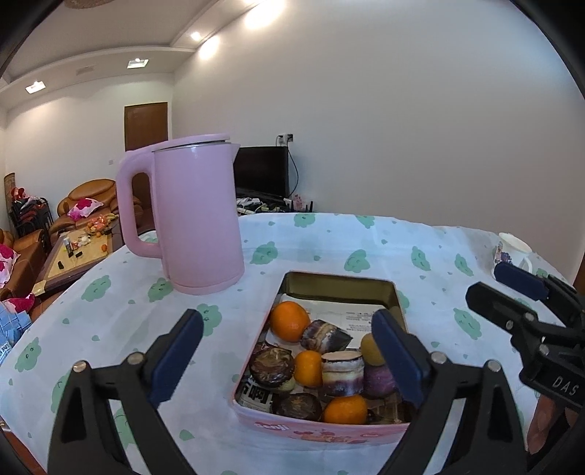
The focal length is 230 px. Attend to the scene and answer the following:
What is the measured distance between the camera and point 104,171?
2.70 metres

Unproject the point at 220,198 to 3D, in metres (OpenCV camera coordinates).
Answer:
(-0.092, -0.072, 0.294)

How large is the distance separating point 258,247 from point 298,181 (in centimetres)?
151.8

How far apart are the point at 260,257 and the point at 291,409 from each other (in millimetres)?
301

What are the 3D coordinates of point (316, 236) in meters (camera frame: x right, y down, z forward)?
(0.059, -0.028, 0.437)

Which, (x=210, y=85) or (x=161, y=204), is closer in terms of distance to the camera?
(x=161, y=204)

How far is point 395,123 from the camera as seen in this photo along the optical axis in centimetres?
113.7

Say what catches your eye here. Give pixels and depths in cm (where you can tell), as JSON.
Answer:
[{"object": "white printed mug", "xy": [512, 249]}, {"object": "purple fruit", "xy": [377, 380], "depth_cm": 15.2}, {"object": "pink tin", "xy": [322, 431], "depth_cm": 12.0}, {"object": "tall pink kettle", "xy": [197, 216], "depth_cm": 28.1}, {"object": "yellow fruit", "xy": [369, 349], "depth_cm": 15.5}]

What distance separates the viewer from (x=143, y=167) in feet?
0.80

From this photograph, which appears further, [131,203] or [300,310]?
[131,203]

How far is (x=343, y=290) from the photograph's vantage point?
291 millimetres

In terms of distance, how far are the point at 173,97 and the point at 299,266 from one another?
436.5 cm

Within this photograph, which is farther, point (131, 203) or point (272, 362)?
point (131, 203)

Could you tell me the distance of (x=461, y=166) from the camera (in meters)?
0.95

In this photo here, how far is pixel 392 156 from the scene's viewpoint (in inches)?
48.78

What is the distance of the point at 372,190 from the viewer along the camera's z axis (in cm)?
142.0

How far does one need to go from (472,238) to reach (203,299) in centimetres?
60.3

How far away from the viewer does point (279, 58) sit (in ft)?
4.83
